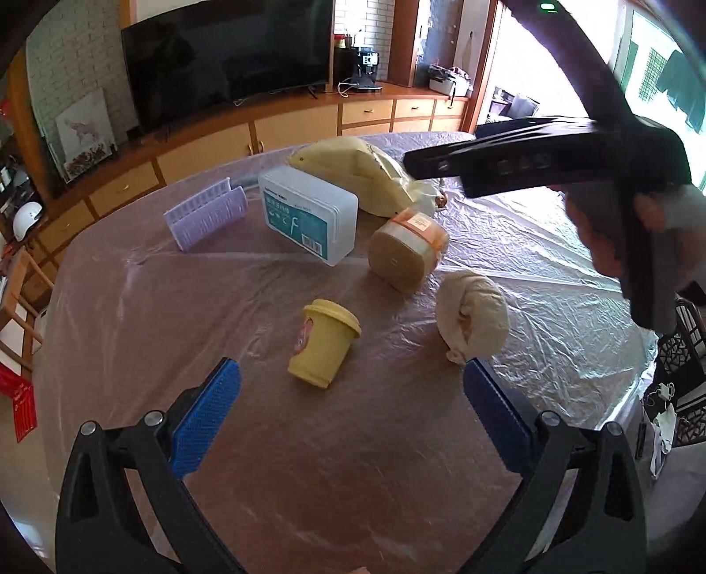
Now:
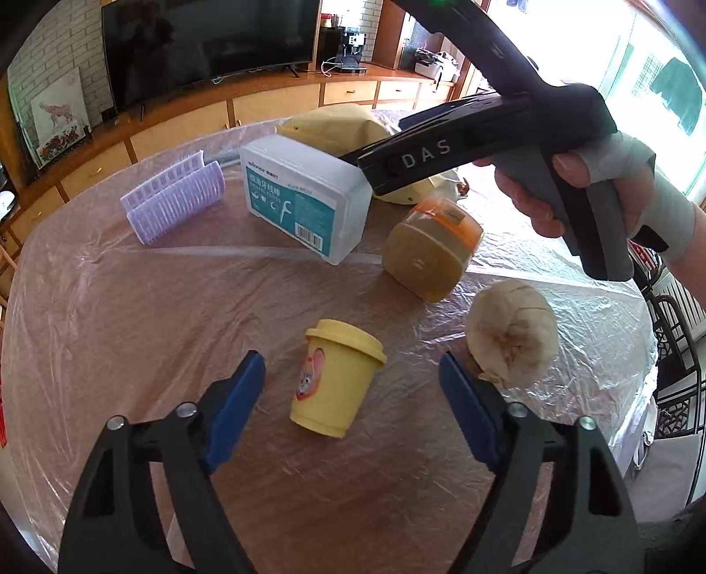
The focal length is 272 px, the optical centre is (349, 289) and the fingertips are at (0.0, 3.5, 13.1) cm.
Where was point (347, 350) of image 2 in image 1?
[331, 320]
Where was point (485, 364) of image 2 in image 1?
[451, 343]
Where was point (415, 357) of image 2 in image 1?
[391, 336]
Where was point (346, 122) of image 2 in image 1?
[340, 153]
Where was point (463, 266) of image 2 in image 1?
[429, 263]
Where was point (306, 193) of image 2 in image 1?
[307, 211]
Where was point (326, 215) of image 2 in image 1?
[322, 227]
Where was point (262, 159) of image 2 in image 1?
[275, 186]
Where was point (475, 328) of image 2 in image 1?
[441, 312]
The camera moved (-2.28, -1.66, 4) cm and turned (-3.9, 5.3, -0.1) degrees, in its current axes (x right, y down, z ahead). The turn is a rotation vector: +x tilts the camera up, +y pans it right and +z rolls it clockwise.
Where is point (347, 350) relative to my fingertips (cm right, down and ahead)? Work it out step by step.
Match in image 1: (331, 320)
Lens distortion: small
Corrected for the turn = (331, 320) rotated by (3.9, -5.3, 0.1) degrees = (306, 302)
Parallax in y = 302 - 350 = -48 px
Pixels from centre = 302 - 289 = 13 px
Depth = (focal length × move down - pixels from centre × move ahead) / parallax = (272 × (-1.66) - 13 × 4) / (-48) = (-451.52 - 52) / (-48) = -503.52 / (-48) = 10.5 cm
Right of the camera = (x - centre x) × depth / focal length = (347 - 349) × 10.5 / 272 = -0.1 cm
Down from the camera = (y - centre y) × depth / focal length = (350 - 289) × 10.5 / 272 = 2.4 cm
Offset = (right, down, depth) - fingertips = (-0.1, 2.4, 10.5) - (0.0, 3.5, 13.1) = (-0.1, -1.1, -2.6) cm
Is that point where the fingertips would close? maybe
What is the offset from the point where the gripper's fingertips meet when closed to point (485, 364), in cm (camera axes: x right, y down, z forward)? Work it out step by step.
Match in image 1: (451, 343)
Lens distortion: too large to triangulate
Depth ≈ 12.4 cm
Right of the camera ≈ 7.0 cm
Down from the camera ≈ 3.9 cm
Offset = (right, down, depth) - fingertips = (7.0, 3.9, 12.4) - (0.0, 3.5, 13.1) = (7.0, 0.4, -0.7) cm
Is that point where the fingertips would close? no
